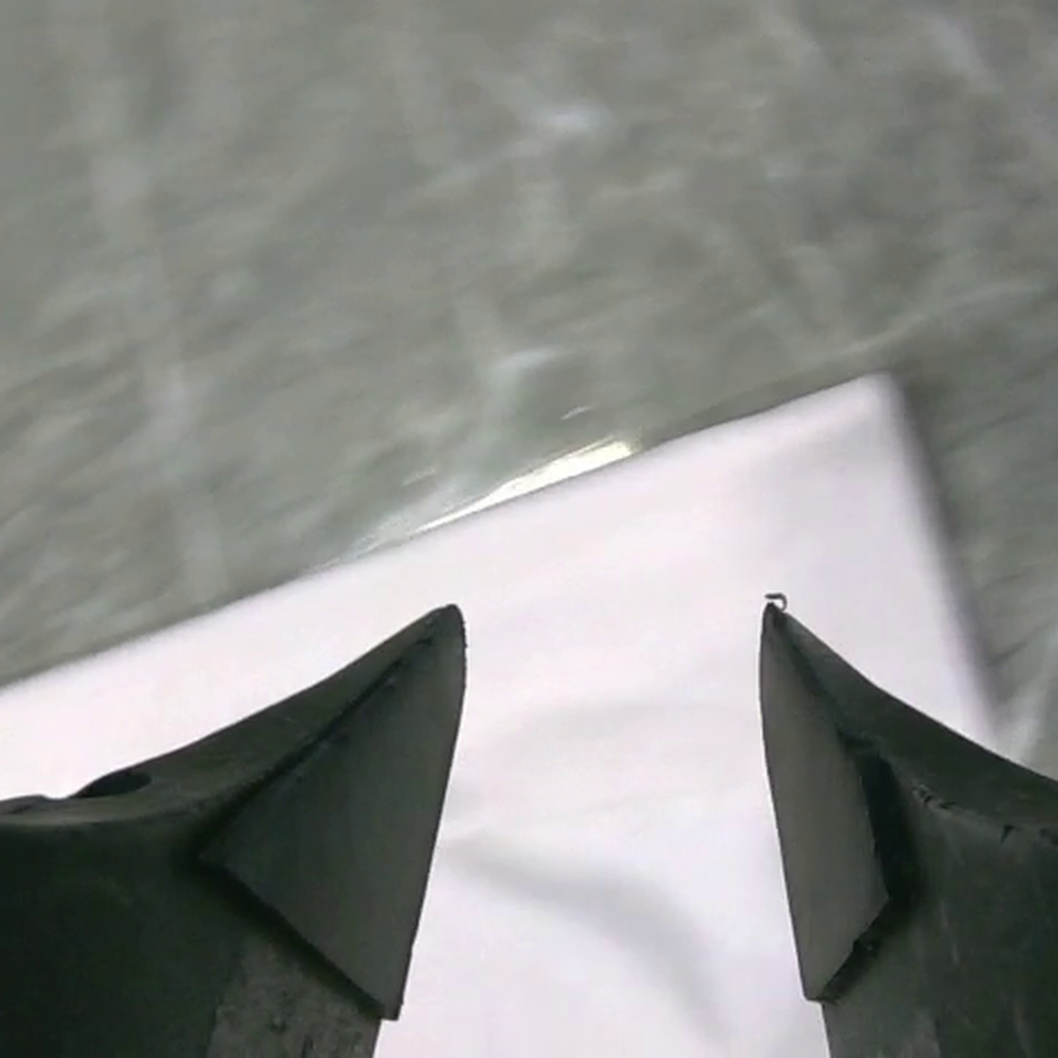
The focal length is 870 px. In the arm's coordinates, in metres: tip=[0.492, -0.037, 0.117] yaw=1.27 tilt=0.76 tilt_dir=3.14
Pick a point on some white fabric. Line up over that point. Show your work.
White fabric: pixel (605, 920)
Going straight down, the gripper lands at: (720, 537)
Gap right in the image ≈ -0.036 m
Gap up in the image ≈ -0.125 m
Image right, in the arm's axes = (cos(yaw), sin(yaw)) = (cos(1.27), sin(1.27)) = (0.296, 0.955)
Image up, in the arm's axes = (-sin(yaw), cos(yaw)) = (-0.955, 0.296)
Move = gap right × image right + gap up × image up = -0.036 × (0.296, 0.955) + (-0.125) × (-0.955, 0.296) = (0.109, -0.071) m
Goal = tip + move = (0.492, -0.037) + (0.109, -0.071) = (0.601, -0.108) m
Distance to move = √(0.109² + (-0.071)²) = 0.130 m
Lined up already (within 0.02 m)? 0.130 ≥ 0.02, so no
